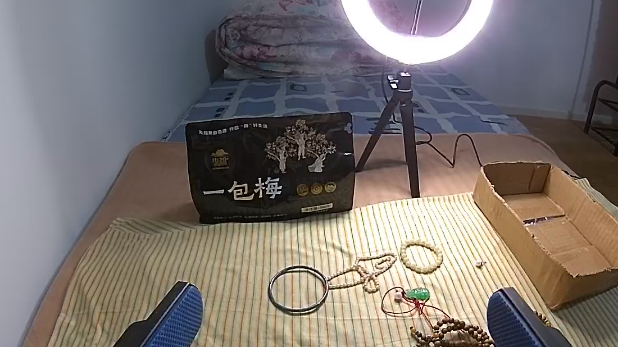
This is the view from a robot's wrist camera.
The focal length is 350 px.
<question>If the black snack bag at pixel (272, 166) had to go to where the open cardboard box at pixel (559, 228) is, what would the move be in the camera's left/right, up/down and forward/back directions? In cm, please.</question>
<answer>Right 45.0 cm, down 9.5 cm, forward 0.3 cm</answer>
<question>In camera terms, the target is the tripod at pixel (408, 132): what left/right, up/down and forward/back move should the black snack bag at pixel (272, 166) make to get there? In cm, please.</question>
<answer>Right 20.6 cm, up 6.1 cm, forward 7.6 cm</answer>
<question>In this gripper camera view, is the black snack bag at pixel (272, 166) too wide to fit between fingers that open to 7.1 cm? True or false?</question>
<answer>True</answer>
